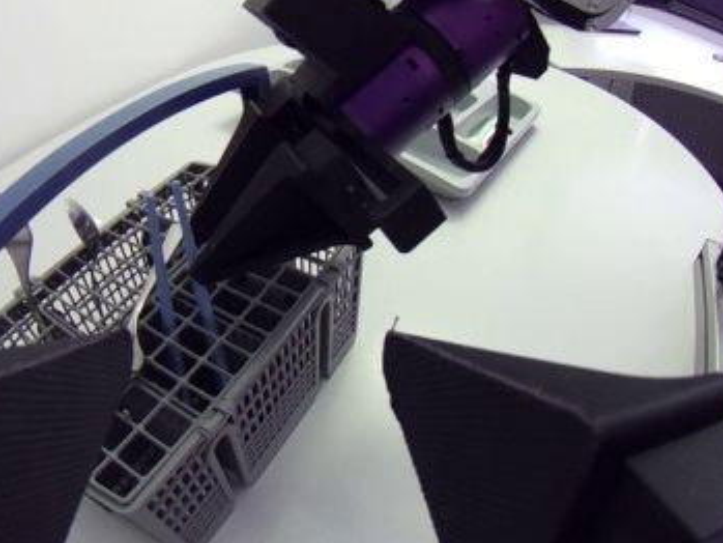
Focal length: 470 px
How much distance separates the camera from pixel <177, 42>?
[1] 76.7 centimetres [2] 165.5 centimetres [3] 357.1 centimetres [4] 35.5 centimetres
[1]
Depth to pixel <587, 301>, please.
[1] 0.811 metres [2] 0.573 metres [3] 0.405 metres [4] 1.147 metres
[3]
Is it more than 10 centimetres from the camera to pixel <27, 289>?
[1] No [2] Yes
[2]
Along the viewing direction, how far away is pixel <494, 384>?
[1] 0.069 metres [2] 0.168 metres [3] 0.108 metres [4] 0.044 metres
[1]
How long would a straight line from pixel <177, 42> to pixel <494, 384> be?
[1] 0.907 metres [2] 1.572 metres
[1]
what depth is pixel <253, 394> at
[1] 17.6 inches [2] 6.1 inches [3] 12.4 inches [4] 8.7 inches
[4]
